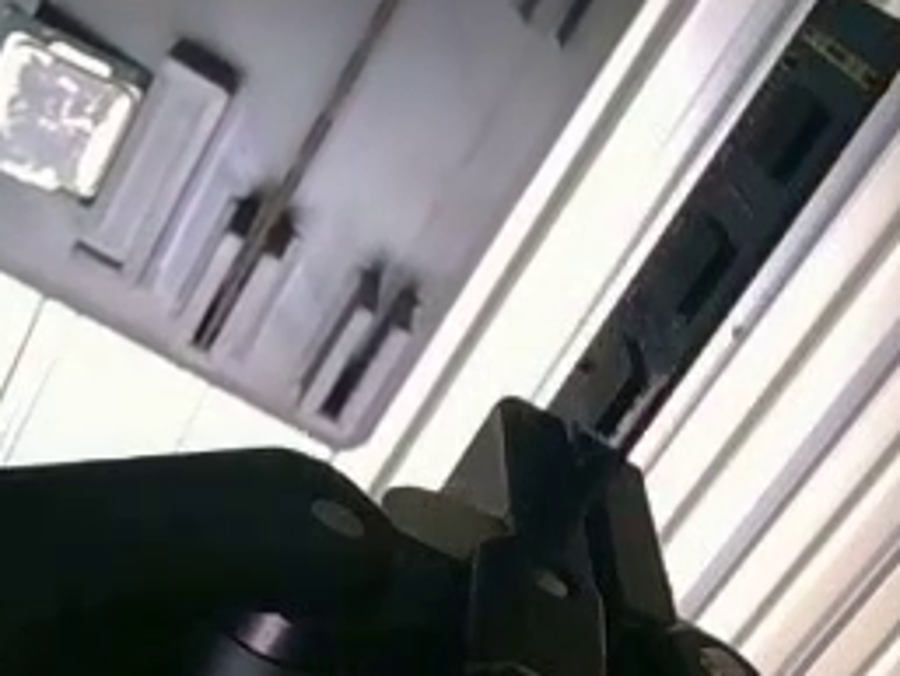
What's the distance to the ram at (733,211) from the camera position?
Estimated at 14.1 centimetres.
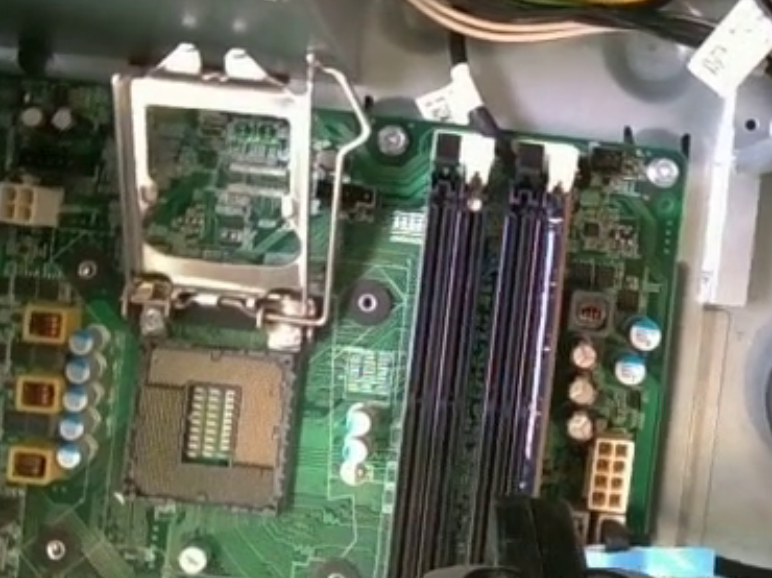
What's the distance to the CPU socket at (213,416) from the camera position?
Estimated at 21.7 centimetres.
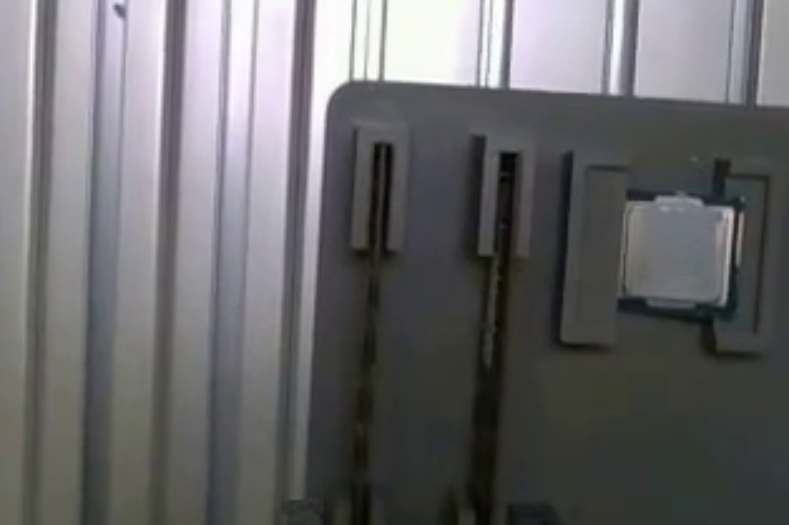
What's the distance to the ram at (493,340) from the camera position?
Estimated at 30.3 centimetres.
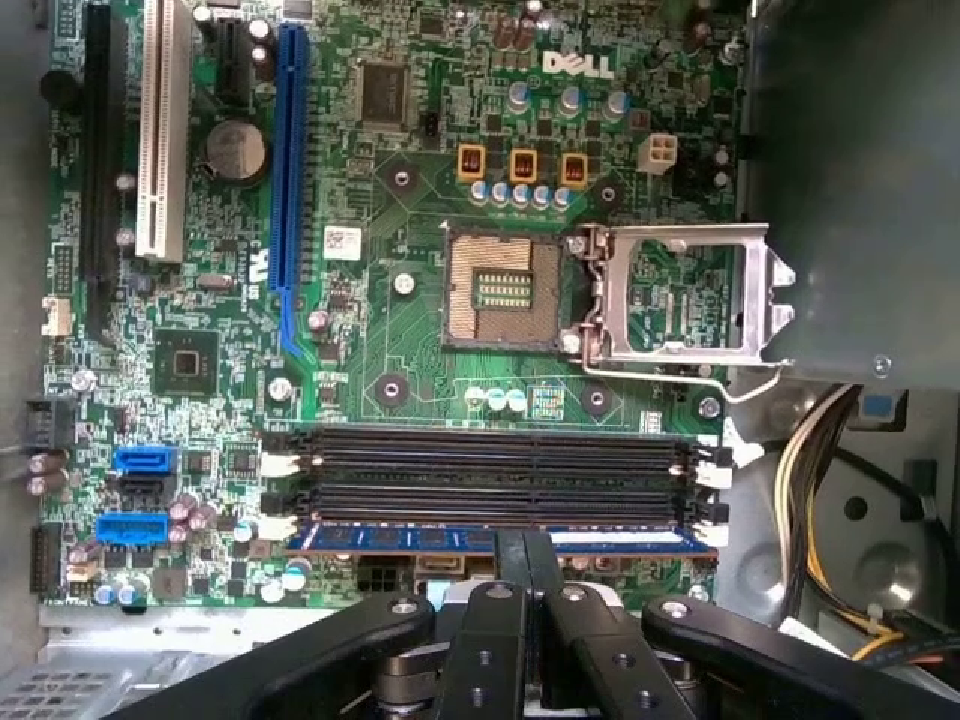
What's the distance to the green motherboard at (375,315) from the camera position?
Estimated at 21.1 centimetres.
